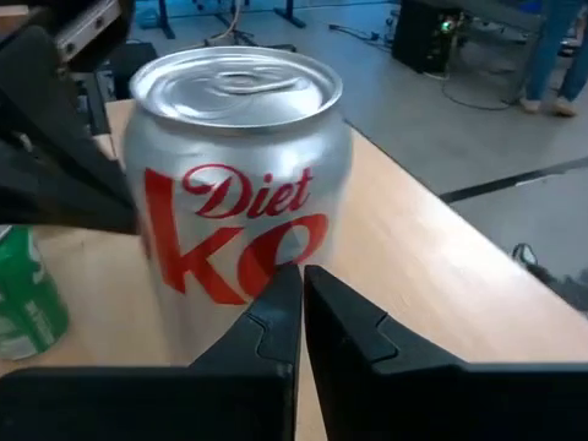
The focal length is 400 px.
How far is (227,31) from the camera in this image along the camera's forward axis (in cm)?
382.3

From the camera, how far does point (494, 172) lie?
86.76 inches

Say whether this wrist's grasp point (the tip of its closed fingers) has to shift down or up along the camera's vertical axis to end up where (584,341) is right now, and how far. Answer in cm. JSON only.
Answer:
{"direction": "down", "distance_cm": 4.0}

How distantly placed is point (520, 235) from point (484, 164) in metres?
0.593

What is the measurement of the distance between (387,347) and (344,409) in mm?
16

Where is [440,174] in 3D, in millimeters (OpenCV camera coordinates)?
(775, -245, 2161)

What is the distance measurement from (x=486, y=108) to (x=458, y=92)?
28.1 cm

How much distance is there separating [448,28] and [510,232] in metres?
1.989

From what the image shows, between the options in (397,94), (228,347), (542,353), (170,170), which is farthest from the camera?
(397,94)

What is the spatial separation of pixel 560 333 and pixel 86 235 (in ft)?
1.426

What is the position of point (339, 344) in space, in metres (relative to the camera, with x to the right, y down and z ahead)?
(0.008, 0.022, 0.071)

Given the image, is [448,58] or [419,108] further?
[448,58]

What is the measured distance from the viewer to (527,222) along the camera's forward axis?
1.882 meters

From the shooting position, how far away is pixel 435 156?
230.6 cm

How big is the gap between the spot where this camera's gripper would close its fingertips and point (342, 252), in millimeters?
126

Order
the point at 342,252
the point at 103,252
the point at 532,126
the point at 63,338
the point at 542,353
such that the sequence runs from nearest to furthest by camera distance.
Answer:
1. the point at 542,353
2. the point at 342,252
3. the point at 63,338
4. the point at 103,252
5. the point at 532,126

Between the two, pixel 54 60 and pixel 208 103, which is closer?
pixel 208 103

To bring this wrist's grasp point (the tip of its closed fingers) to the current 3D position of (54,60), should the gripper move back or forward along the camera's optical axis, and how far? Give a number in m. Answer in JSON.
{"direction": "forward", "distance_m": 0.035}

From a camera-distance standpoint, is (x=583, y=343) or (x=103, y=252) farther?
(x=103, y=252)

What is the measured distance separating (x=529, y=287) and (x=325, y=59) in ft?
11.630

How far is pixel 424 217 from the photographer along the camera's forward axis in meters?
0.263

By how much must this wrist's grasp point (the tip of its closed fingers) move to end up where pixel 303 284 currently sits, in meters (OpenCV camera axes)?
(-0.002, -0.002, -0.012)

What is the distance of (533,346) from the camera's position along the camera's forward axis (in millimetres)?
193

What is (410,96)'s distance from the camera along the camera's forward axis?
293.0 centimetres

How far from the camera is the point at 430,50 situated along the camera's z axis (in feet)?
10.325

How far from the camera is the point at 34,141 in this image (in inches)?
5.74

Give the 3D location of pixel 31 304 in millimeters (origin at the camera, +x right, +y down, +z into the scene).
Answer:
(-199, 64, 289)
